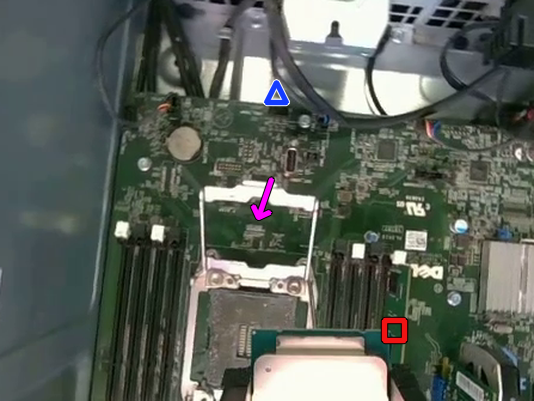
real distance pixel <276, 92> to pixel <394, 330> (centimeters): 16.4
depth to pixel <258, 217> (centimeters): 28.8
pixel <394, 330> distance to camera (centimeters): 27.7
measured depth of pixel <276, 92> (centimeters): 30.6
